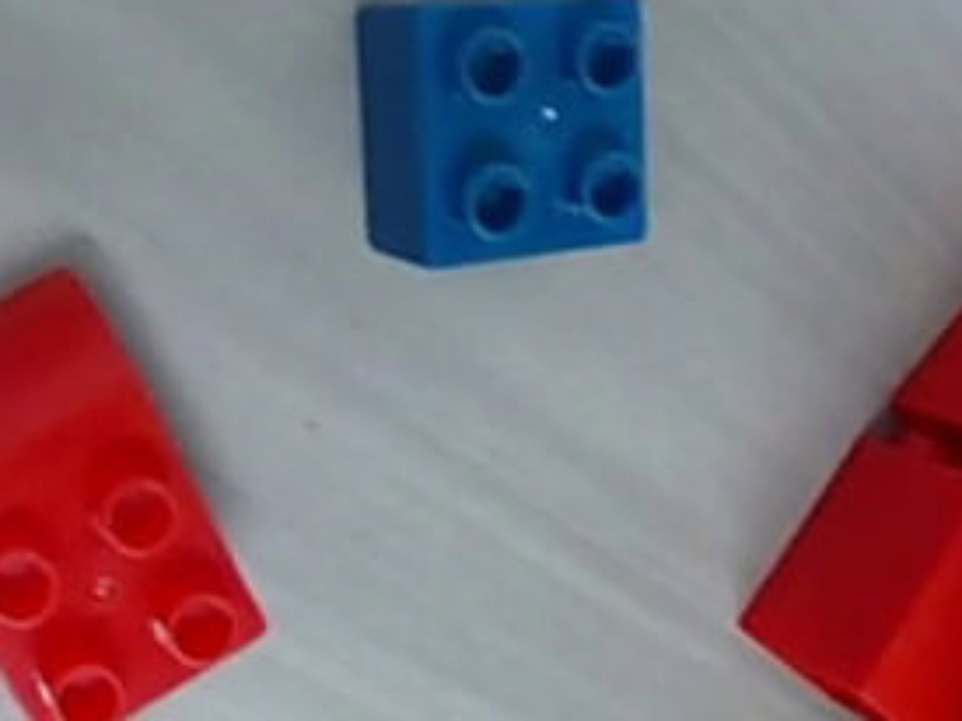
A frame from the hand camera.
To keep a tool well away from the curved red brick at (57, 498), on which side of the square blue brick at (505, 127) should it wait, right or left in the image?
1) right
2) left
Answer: 1
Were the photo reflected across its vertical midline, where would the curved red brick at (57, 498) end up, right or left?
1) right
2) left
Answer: 1
